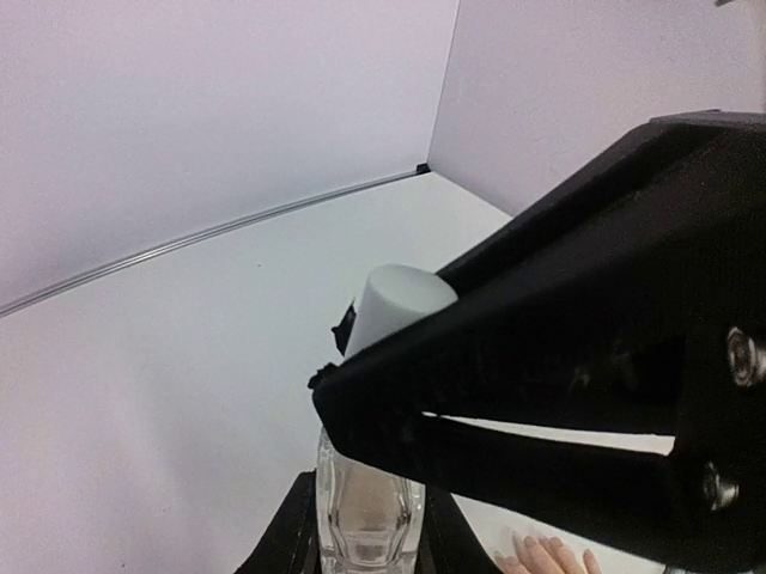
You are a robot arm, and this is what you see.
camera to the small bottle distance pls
7.0 cm
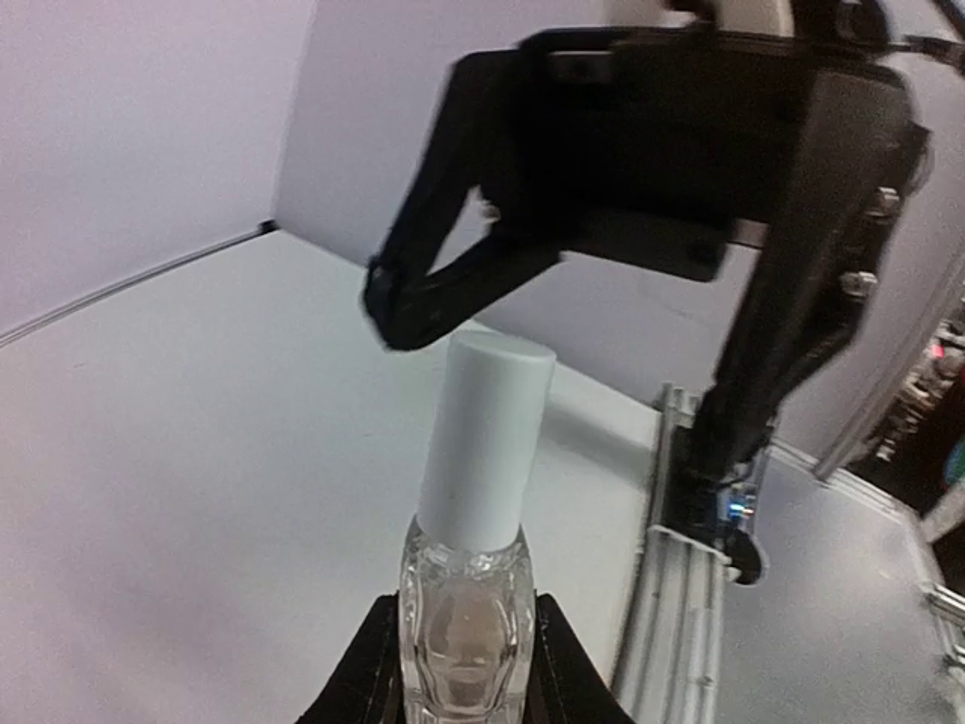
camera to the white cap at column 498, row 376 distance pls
6.8 cm
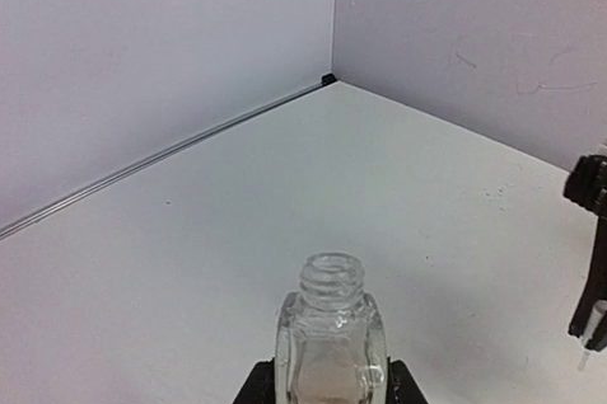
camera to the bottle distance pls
8.5 cm
